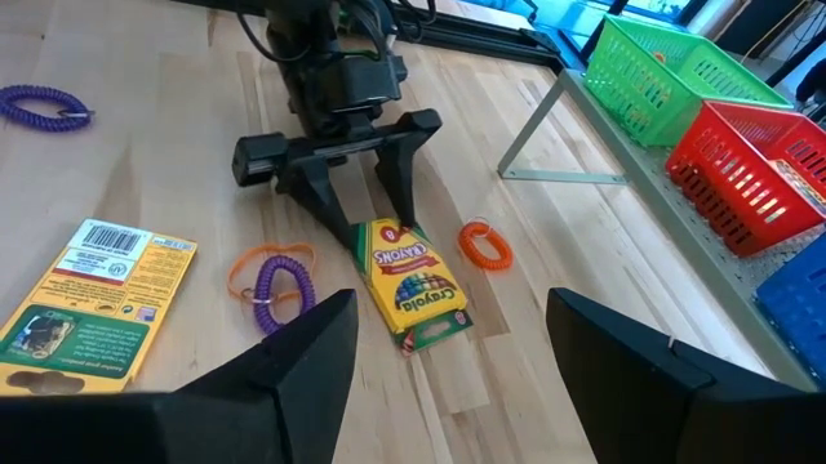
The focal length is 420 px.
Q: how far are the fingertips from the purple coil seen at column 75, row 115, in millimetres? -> The fingertips are 372 millimetres from the purple coil seen at column 75, row 115.
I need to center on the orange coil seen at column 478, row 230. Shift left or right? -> Right, judging by the image.
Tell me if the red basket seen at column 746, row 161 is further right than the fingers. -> Yep.
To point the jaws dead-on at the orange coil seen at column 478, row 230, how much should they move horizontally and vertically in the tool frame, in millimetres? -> In the gripper's frame, pointing the fingers straight at the orange coil seen at column 478, row 230 calls for a shift of 42 millimetres right and 87 millimetres down.
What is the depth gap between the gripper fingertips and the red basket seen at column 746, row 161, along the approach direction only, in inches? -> About 6.7 inches.
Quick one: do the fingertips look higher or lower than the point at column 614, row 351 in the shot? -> In the shot, the fingertips appear higher than the point at column 614, row 351.
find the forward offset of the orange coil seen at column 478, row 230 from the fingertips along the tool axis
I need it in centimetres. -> Still 28.2 centimetres.
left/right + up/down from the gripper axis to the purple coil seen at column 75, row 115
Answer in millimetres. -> To center the purple coil seen at column 75, row 115 on the tool axis, the gripper moves 284 millimetres left and 25 millimetres up.
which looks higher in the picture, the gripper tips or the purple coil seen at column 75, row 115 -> In the picture, the purple coil seen at column 75, row 115 appears higher than the gripper tips.
